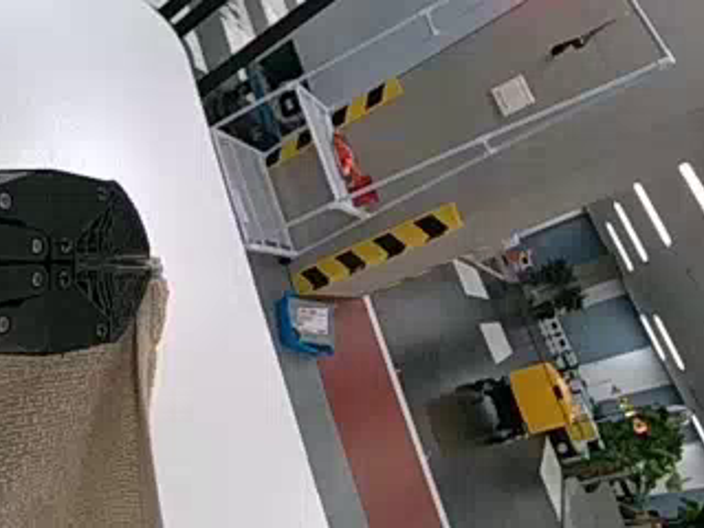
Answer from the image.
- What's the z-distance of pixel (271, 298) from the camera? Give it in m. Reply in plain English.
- That's 1.99 metres.
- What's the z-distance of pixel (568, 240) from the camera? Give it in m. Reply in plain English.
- That's 14.37 metres.
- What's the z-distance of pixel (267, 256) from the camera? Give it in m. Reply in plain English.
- That's 2.09 metres.
